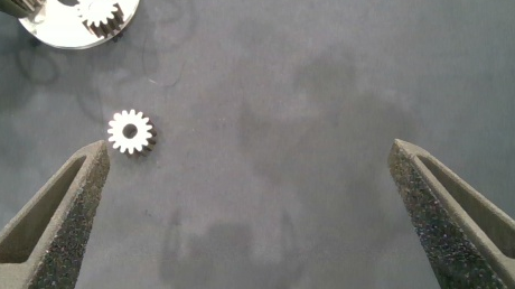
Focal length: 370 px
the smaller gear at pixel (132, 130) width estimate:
4.4 centimetres.
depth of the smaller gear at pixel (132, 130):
35.5 centimetres.
